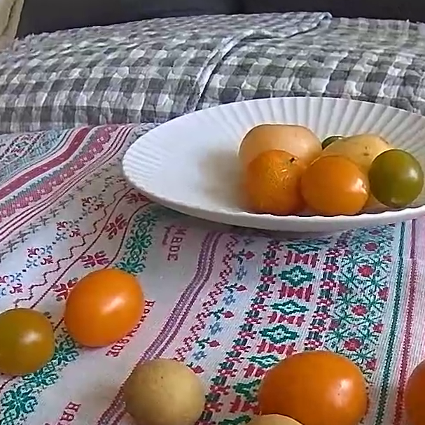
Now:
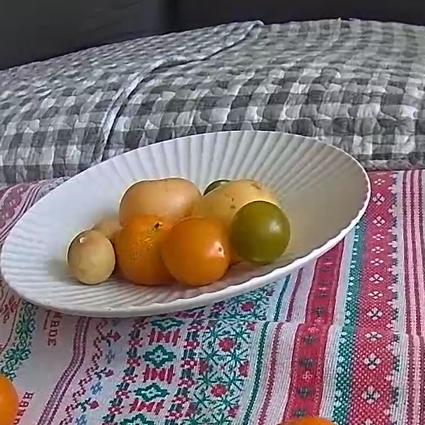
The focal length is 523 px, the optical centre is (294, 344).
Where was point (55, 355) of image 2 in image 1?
[176, 269]
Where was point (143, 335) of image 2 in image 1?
[279, 255]
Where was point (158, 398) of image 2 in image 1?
[298, 313]
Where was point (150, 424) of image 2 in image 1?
[293, 334]
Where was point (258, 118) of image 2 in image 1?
[356, 92]
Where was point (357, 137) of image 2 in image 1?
out of view
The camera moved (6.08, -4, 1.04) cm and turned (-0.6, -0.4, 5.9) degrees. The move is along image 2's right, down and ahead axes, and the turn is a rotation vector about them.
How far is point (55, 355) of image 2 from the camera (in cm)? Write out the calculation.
In image 1: (176, 269)
Lens distortion: too large to triangulate
Depth by eye ≈ 24.8 cm
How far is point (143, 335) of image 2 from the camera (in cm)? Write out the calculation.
In image 1: (279, 255)
Lens distortion: small
Corrected for the turn = (279, 255) rotated by (0.6, 0.4, -5.9) degrees = (273, 251)
Shift in x = 273 − 143 = 130 px
Pixels from centre = 273 − 294 = -21 px
Depth = (focal length × move right − pixels from centre × move ahead) / shift = (523 × 6.08 − (-21) × 1.04) / 130 = (3179.84 − (-21.84)) / 130 = 3201.68 / 130 = 24.6 cm
